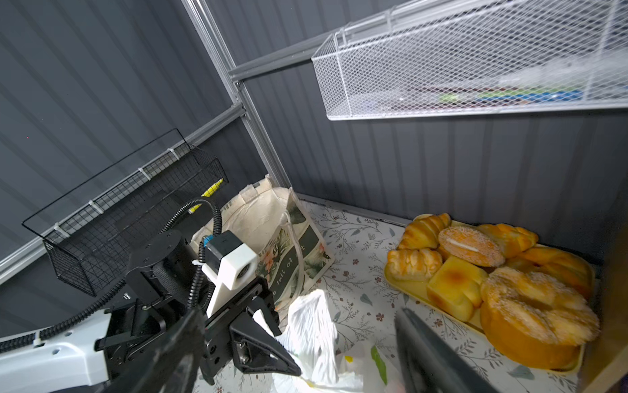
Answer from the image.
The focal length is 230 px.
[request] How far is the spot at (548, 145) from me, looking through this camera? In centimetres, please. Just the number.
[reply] 38.6
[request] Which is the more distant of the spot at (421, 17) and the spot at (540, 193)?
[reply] spot at (540, 193)
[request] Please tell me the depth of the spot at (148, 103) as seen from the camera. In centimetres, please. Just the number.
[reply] 56.4
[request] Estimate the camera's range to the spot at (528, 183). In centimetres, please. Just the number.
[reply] 43.9
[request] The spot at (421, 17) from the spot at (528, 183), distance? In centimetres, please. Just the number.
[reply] 34.0
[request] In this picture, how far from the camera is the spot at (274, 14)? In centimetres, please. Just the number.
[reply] 50.5
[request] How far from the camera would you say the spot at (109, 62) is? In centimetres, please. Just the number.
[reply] 49.6
